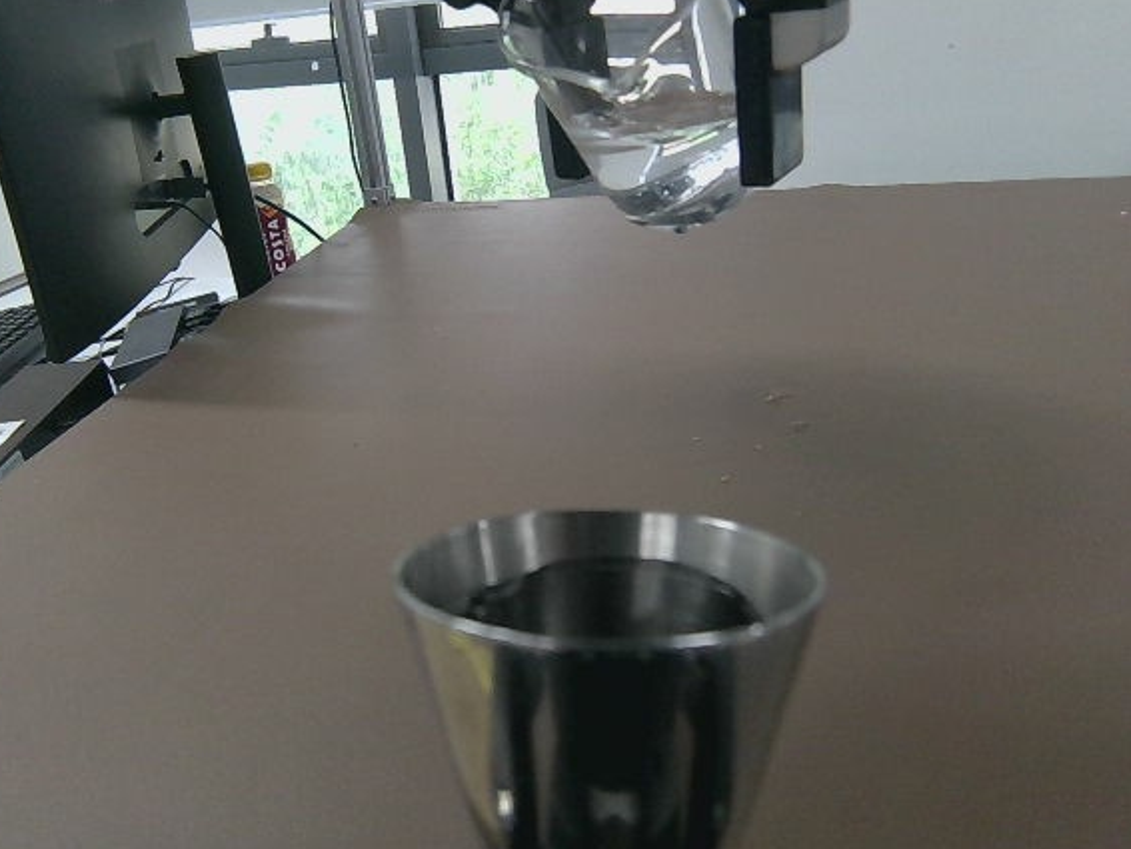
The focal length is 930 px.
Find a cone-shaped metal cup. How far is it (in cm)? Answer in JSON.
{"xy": [614, 654], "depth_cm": 8.4}
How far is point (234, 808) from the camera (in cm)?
36.5
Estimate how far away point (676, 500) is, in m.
0.533
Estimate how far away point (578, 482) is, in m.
0.559
